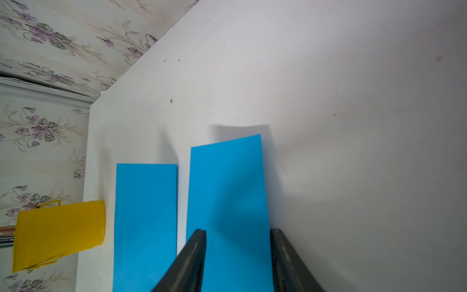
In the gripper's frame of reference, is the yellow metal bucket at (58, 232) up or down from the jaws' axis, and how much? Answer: 17.5 centimetres down
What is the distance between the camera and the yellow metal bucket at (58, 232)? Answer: about 29.4 centimetres
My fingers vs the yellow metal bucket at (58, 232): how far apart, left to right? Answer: 32.1 centimetres to the left
